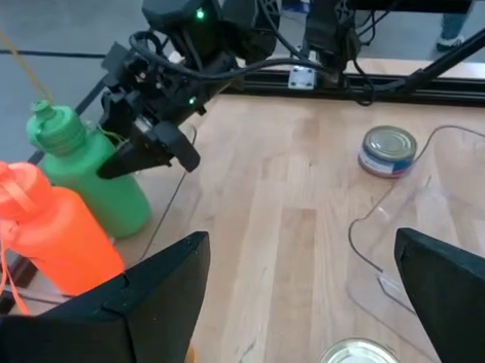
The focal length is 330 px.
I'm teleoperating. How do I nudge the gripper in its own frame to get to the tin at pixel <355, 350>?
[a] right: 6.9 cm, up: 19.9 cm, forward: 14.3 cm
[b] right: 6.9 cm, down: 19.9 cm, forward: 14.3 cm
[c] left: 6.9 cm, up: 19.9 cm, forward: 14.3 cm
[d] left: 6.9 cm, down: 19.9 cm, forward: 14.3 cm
b
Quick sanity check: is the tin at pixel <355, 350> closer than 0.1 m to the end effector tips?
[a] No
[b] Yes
a
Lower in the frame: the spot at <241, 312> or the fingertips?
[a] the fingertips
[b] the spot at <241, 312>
b
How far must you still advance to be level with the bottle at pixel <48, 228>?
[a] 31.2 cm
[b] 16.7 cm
b
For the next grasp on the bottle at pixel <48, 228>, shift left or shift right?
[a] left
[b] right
a
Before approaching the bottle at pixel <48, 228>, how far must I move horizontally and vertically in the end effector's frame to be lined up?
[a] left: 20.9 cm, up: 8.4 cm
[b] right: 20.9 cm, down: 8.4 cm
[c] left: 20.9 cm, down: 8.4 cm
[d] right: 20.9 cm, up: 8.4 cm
c
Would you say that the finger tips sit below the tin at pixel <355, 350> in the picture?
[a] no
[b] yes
a
